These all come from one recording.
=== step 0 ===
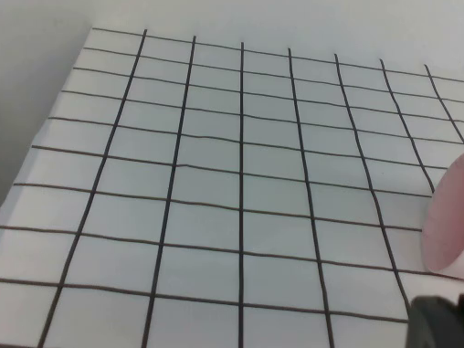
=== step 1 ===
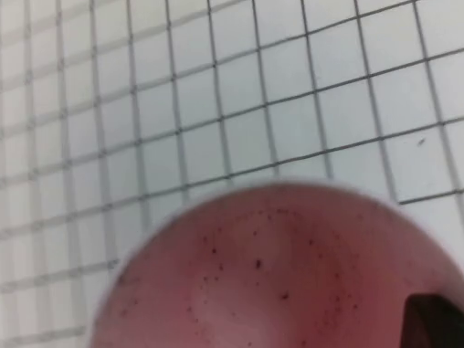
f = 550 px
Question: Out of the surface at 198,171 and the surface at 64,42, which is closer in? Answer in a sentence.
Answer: I'd say the surface at 198,171.

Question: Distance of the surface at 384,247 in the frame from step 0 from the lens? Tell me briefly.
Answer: Roughly 10.6 in.

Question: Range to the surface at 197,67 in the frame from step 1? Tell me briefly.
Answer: Depth: 16.2 in.

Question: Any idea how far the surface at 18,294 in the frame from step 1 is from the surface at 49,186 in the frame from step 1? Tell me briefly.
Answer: Looks like 3.5 in.

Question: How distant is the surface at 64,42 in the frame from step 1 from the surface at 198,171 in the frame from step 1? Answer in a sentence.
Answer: I get 6.8 in.

